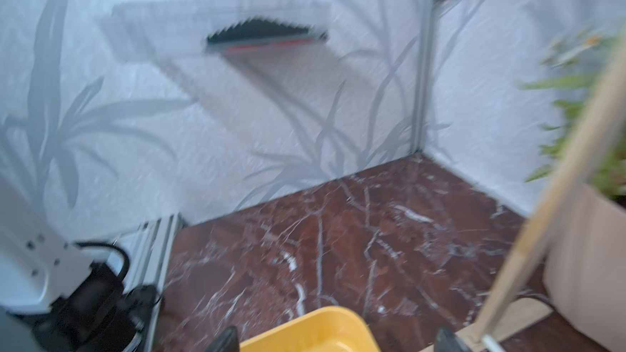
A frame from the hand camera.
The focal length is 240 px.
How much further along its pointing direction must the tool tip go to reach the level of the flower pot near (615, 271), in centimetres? 13
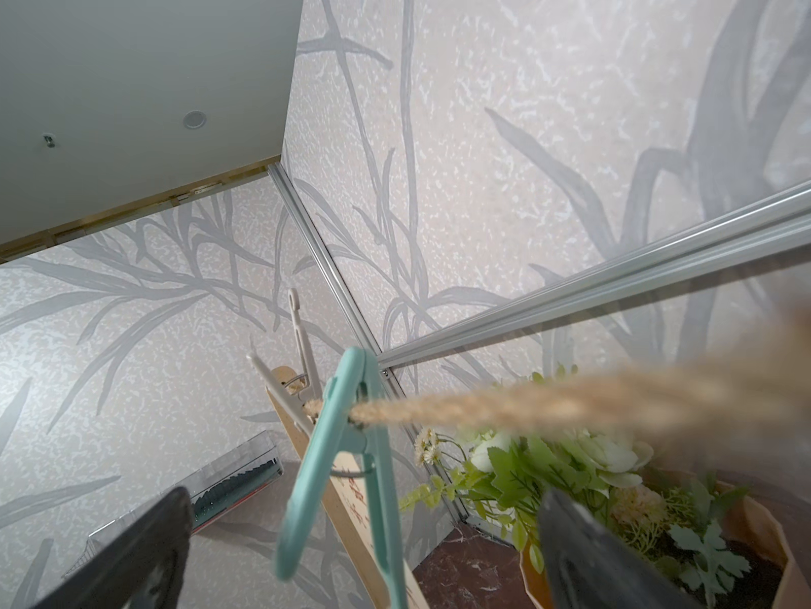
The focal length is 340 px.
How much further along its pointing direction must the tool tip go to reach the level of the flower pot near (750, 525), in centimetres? 12
